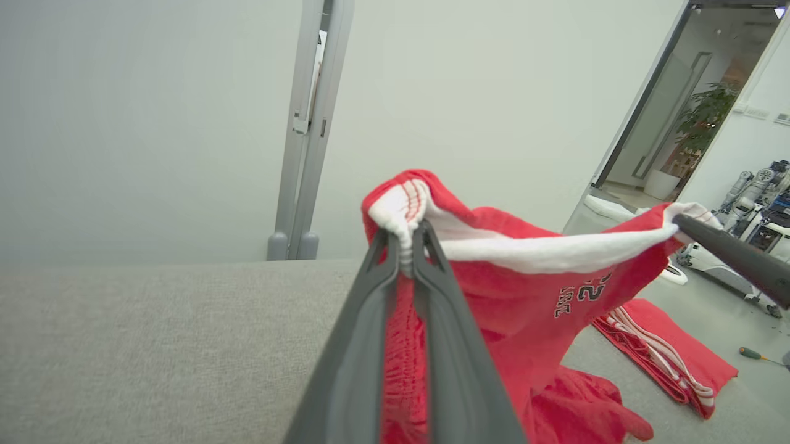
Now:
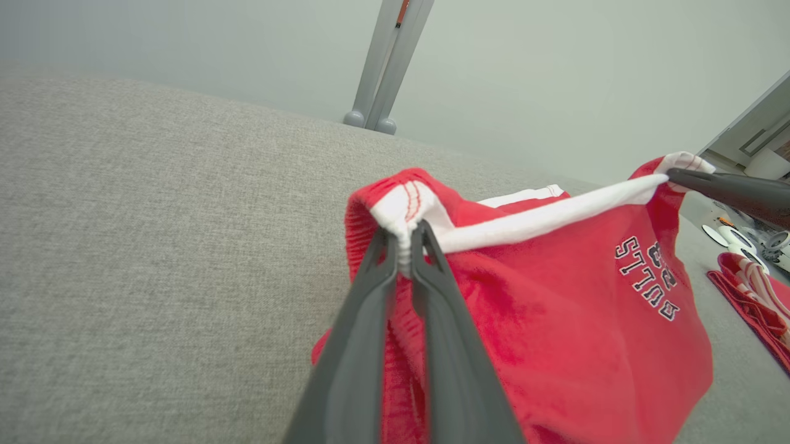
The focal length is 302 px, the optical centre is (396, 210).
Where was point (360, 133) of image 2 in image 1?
[270, 270]
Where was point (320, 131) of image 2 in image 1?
[232, 279]
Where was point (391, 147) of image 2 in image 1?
[298, 277]
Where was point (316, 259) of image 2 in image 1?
[226, 407]
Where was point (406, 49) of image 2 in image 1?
[313, 175]
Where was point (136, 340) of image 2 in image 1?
out of view
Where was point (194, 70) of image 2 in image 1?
[118, 226]
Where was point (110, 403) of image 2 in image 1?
out of view
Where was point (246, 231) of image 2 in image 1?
[166, 398]
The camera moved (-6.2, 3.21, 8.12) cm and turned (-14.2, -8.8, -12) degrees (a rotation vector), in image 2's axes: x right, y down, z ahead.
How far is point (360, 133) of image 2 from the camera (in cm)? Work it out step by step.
Match in image 1: (270, 270)
Lens distortion: small
Corrected for the turn = (270, 270) rotated by (14.2, 8.8, 12) degrees = (321, 173)
Shift in y = 173 - 133 = 40 px
Pixels from centre = 173 - 210 = -37 px
Depth = (focal length × move down - pixels from centre × move ahead) / shift = (302 × 3.21 - (-37) × 8.12) / 40 = (969.42 - (-300.44)) / 40 = 1269.86 / 40 = 31.7 cm
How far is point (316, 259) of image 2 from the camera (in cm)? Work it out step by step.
Match in image 1: (226, 407)
Lens distortion: too large to triangulate
Estimated depth ≈ 16.9 cm
